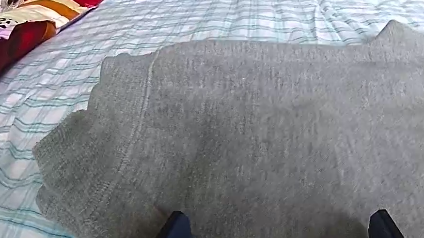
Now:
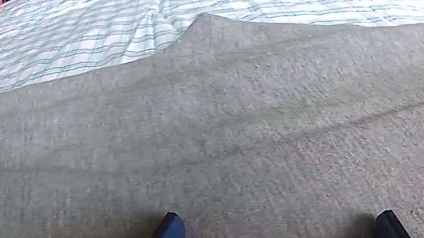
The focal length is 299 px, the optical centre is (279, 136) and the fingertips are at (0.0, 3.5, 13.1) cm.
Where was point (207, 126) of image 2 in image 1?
out of view
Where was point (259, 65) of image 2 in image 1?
out of view
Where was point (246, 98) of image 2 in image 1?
out of view
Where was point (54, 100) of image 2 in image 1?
[282, 60]
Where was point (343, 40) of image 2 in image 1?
out of view
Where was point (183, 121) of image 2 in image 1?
[418, 101]
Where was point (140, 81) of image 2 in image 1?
[366, 63]
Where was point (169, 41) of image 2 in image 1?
[354, 37]
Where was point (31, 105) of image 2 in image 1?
[261, 58]
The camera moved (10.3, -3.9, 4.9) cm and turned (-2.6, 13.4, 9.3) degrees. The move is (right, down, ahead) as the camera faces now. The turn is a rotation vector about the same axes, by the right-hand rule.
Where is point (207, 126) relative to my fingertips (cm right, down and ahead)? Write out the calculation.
Match in image 1: out of view, so can't triangulate
Estimated depth ≈ 16.1 cm
Right of the camera = (x − centre x) × depth ÷ focal length = (207 − 279) × 16.1 ÷ 299 = -3.9 cm
Down from the camera = (y − centre y) × depth ÷ focal length = (126 − 136) × 16.1 ÷ 299 = -0.5 cm
Offset = (right, down, depth) − fingertips = (-3.9, -0.5, 16.1) − (0.0, 3.5, 13.1) = (-3.9, -4.0, 3.0) cm
Is that point where the fingertips would close? no
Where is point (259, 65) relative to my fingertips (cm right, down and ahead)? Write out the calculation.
Match in image 1: out of view, so can't triangulate
Estimated depth ≈ 20.5 cm
Right of the camera = (x − centre x) × depth ÷ focal length = (259 − 279) × 20.5 ÷ 299 = -1.4 cm
Down from the camera = (y − centre y) × depth ÷ focal length = (65 − 136) × 20.5 ÷ 299 = -4.9 cm
Offset = (right, down, depth) − fingertips = (-1.4, -4.9, 20.5) − (0.0, 3.5, 13.1) = (-1.4, -8.4, 7.4) cm
Is that point where the fingertips would close? no
